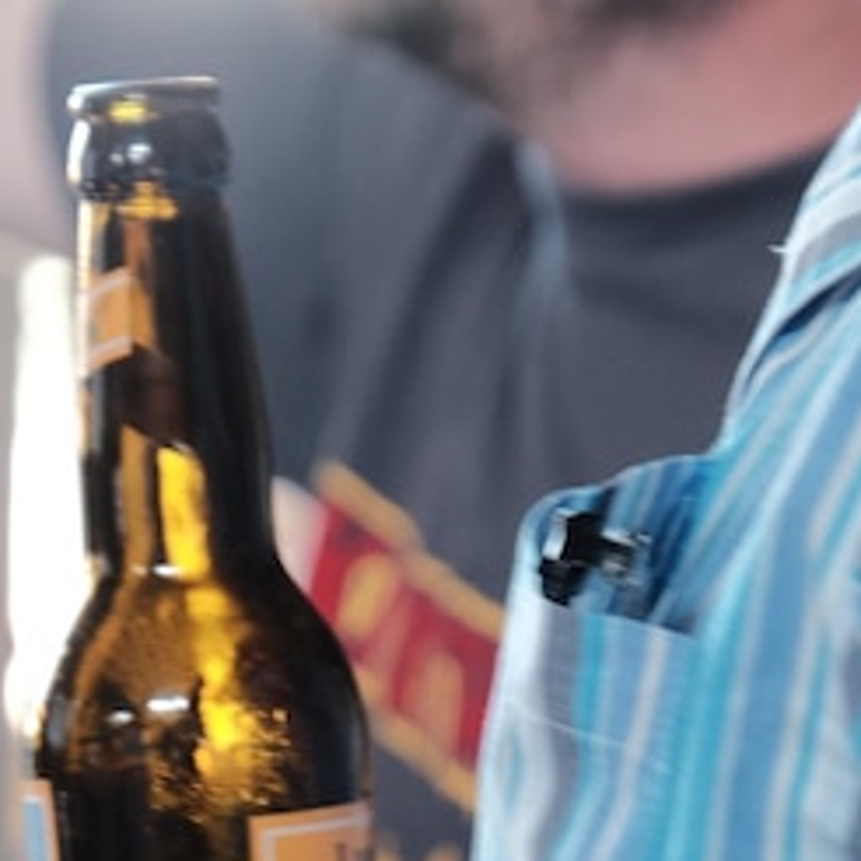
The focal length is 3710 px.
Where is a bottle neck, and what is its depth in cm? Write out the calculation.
Location: (169, 390)
Endpoints: (148, 190), (187, 575)
Size in the image = √((187 - 148)² + (575 - 190)²) = 387 px
Physical size ≈ 7.0 cm
Depth = focal length · physical size / size in the image = 3710 · 7.0 / 387 = 67.1 cm
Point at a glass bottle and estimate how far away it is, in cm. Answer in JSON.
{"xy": [187, 624], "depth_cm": 68.0}
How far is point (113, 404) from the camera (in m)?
0.667
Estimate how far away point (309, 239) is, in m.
0.979
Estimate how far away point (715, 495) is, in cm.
53.7
